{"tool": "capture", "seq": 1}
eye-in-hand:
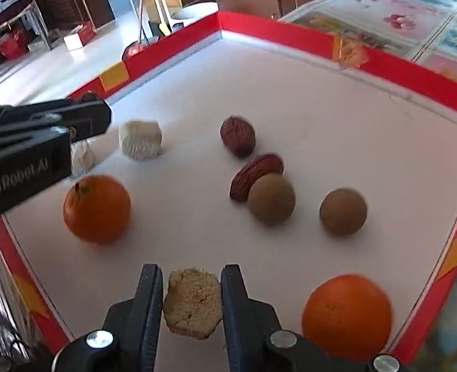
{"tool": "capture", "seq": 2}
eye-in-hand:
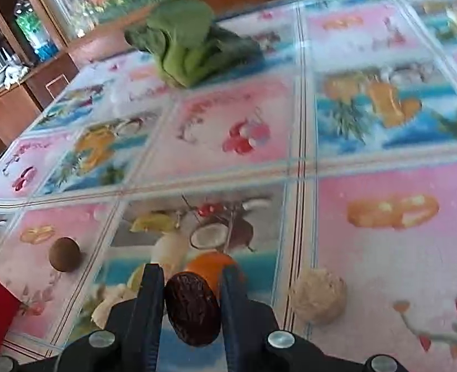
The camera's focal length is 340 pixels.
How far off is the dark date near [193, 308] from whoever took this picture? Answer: About 10.6 cm
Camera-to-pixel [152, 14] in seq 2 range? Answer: About 34.9 cm
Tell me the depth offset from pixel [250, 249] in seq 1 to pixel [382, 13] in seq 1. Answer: About 18.8 cm
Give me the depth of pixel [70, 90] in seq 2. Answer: About 55.7 cm
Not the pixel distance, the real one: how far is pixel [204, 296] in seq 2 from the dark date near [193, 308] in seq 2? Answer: About 0.5 cm
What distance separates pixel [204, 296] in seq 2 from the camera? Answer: About 10.9 cm
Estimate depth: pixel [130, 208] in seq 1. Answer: About 17.9 cm
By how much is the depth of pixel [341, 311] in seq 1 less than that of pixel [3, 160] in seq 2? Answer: 32.8 cm
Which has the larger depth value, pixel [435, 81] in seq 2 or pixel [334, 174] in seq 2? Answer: Pixel [435, 81] in seq 2
